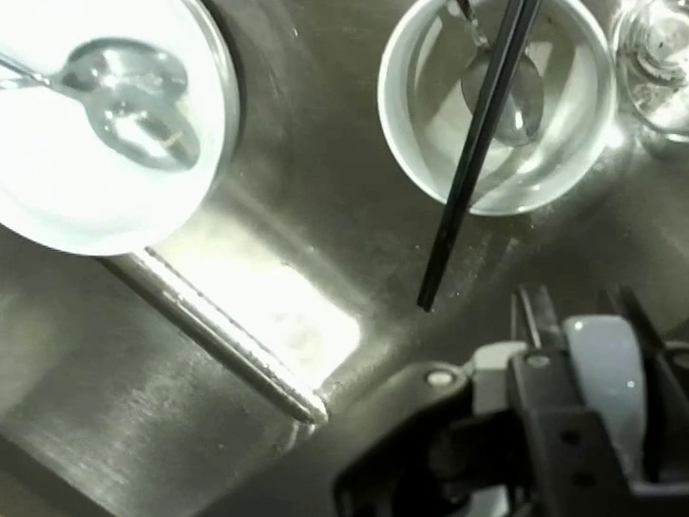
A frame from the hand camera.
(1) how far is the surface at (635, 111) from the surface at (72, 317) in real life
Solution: 331mm
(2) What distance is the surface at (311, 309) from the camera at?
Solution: 471mm
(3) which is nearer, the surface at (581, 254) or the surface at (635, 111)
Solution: The surface at (635, 111)
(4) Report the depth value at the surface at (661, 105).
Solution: 317mm
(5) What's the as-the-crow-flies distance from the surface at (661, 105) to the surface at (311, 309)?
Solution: 255mm
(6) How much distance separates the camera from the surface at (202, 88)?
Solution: 391mm
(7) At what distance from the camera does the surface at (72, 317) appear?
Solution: 430mm
